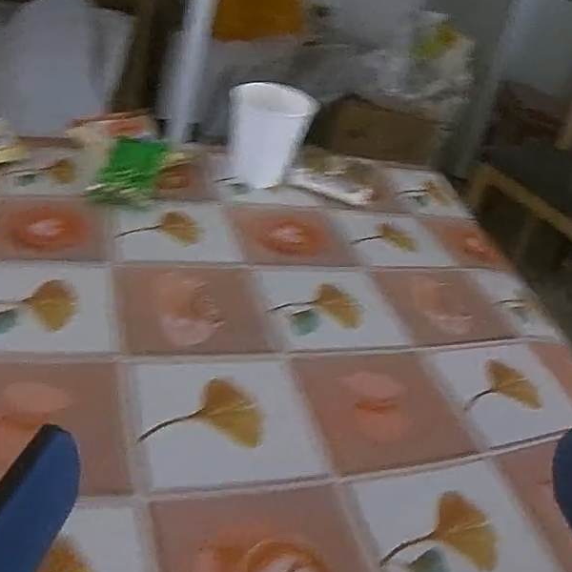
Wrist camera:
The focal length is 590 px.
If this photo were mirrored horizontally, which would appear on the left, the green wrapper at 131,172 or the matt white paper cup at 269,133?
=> the matt white paper cup
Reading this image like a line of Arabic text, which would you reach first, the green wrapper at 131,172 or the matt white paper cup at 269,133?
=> the matt white paper cup
